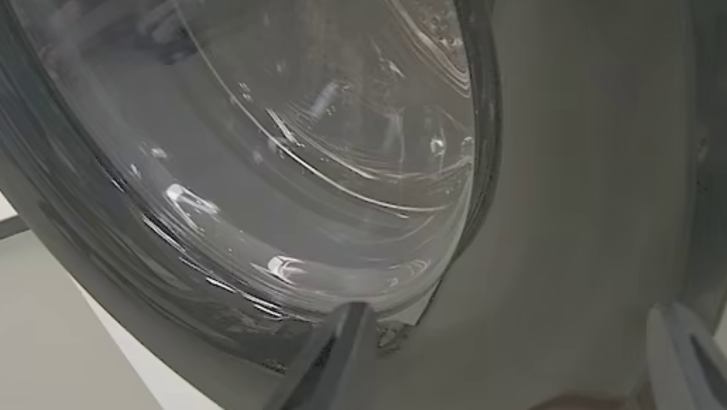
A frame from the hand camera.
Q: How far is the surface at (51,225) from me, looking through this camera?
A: Approximately 17.1 inches
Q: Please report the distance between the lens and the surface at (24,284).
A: Approximately 51.9 inches
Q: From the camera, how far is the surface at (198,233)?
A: Approximately 16.0 inches
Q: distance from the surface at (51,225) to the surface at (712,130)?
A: Approximately 15.1 inches
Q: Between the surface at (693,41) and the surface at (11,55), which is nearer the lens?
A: The surface at (693,41)
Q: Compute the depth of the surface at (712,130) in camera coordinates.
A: Approximately 5.8 inches
